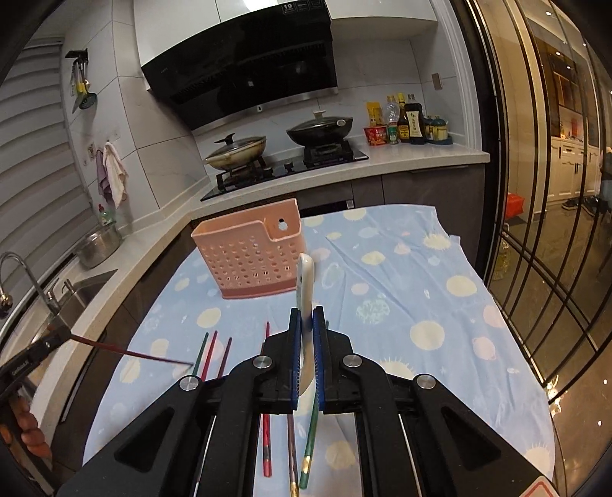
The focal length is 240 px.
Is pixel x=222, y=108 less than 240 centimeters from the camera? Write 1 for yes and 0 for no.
1
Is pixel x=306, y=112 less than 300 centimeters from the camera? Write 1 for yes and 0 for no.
1
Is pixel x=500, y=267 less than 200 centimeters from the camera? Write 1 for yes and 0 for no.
1
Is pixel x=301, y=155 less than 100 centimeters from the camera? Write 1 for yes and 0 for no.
0
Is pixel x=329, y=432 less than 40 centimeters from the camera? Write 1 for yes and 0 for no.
1
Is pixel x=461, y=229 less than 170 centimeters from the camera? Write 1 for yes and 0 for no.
1
